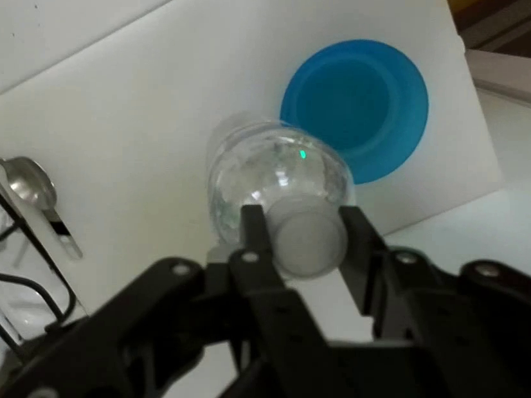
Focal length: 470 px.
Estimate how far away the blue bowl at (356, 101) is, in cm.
39.8
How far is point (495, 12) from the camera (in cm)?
127.9
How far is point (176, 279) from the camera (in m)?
0.114
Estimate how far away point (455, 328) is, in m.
0.092
